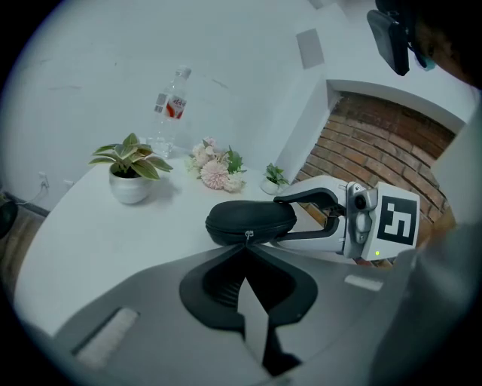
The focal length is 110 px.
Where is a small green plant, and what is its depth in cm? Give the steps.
Position in the image: (273, 175)
Opposite edges: (266, 169), (287, 182)
Apparent size = √((287 - 266)² + (182 - 169)²) = 25 px
Real size ≈ 7.9 cm
Distance = focal length · real size / apparent size = 110 · 7.9 / 25 = 34.8 cm
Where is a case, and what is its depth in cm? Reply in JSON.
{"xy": [233, 222], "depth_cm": 12.5}
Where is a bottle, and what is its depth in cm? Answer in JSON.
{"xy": [169, 106], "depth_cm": 17.9}
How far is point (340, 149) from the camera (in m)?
0.453
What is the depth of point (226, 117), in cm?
47.5
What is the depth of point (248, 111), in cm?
49.3
